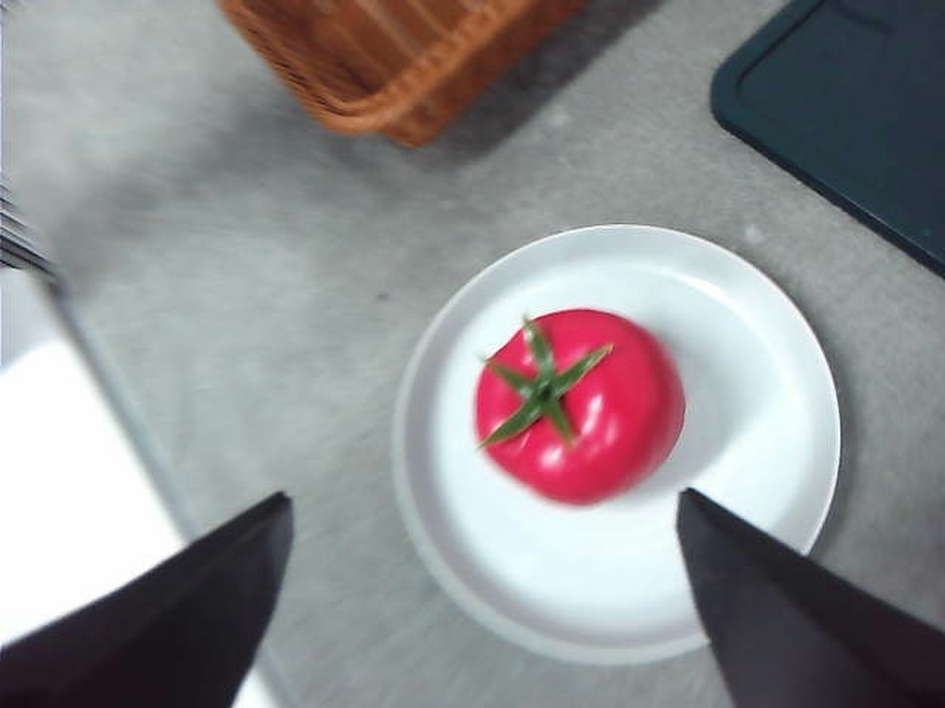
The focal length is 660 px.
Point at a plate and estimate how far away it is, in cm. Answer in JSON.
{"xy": [768, 441], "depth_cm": 27.4}
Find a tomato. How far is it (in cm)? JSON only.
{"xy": [579, 403], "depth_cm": 24.3}
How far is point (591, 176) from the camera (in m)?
0.345
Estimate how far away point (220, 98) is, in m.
0.455
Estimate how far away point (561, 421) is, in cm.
24.4
